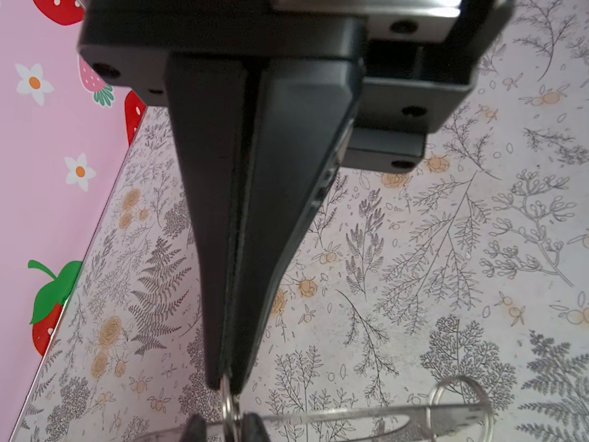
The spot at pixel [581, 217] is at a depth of 332 millimeters.
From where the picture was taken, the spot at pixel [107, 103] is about 658 millimeters away.
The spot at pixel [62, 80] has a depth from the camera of 572 millimeters.
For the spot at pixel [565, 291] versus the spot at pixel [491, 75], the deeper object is the spot at pixel [491, 75].
